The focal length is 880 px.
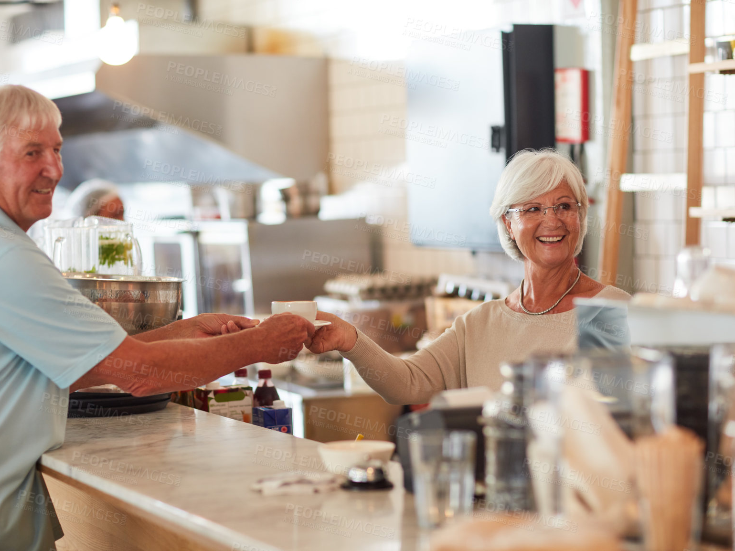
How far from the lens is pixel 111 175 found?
302 inches

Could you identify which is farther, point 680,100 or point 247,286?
point 247,286

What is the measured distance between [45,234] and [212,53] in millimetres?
3512

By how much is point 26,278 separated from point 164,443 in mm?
509

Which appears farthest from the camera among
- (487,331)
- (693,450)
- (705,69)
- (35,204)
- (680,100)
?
(680,100)

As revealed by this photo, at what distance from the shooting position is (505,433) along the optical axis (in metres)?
1.29

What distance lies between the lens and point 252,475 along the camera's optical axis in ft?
5.78

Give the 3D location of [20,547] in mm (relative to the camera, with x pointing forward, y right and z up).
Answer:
(2068, -818, -641)

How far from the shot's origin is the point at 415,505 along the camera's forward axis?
60.1 inches

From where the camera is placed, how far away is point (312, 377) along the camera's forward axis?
4.84 meters

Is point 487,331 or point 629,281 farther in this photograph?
point 629,281

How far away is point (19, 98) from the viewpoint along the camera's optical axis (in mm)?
2105

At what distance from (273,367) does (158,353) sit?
10.7 feet

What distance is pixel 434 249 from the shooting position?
531 cm

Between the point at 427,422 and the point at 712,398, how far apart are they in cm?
46

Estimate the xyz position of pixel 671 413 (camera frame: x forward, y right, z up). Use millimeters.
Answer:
(1140, 392, -178)

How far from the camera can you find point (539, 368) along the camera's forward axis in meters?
1.19

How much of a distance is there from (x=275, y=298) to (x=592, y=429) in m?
4.56

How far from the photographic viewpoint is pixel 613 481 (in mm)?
1141

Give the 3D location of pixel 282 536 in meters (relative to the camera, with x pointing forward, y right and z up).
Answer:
(1.38, -0.13, -0.41)

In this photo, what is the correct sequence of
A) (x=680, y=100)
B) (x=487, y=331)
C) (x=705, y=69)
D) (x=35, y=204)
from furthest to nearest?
(x=680, y=100)
(x=705, y=69)
(x=487, y=331)
(x=35, y=204)

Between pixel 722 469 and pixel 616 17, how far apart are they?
3.24 metres
